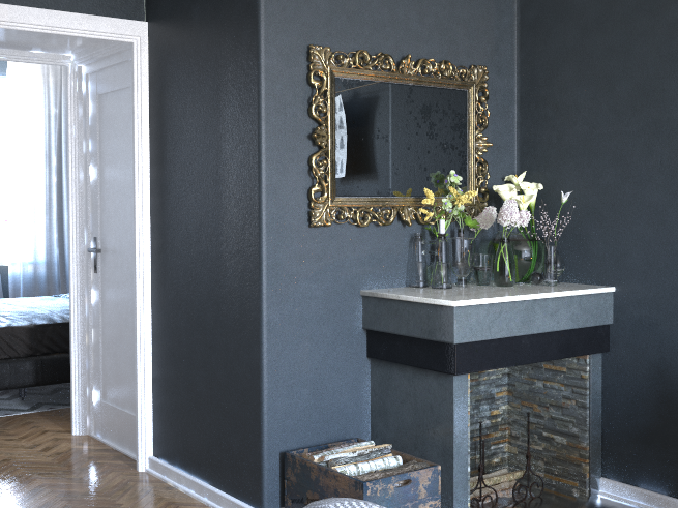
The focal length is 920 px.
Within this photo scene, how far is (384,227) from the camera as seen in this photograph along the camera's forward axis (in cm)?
415

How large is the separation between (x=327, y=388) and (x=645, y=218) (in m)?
1.59

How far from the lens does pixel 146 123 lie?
4.64 m

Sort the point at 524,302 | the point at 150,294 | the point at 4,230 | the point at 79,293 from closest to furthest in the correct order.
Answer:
the point at 524,302 < the point at 150,294 < the point at 79,293 < the point at 4,230

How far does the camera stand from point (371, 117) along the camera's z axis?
4.06 metres

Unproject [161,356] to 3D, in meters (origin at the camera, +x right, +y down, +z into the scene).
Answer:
(-0.88, 0.51, 4.61)

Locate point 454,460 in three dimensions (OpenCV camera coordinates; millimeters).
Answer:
(468, 834, 3705)

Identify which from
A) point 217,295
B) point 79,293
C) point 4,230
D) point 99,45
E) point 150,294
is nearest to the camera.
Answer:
point 217,295

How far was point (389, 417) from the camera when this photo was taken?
13.2 feet

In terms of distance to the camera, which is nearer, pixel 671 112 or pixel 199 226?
pixel 671 112

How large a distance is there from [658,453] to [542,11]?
7.06 ft

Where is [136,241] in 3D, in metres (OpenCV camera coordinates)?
(-1.02, -0.06, 4.67)

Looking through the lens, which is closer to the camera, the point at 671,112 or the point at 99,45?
the point at 671,112

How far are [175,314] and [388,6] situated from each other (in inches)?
69.7

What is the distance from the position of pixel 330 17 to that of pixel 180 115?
2.96 feet

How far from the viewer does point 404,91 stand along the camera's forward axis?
4162 millimetres

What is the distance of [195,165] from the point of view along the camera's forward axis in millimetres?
4253

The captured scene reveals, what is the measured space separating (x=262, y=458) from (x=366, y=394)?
575 millimetres

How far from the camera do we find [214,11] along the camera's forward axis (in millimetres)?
4049

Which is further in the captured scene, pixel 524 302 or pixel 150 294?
pixel 150 294

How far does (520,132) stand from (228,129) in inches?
60.3

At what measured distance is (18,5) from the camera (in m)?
4.30

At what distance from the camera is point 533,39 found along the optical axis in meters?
4.51
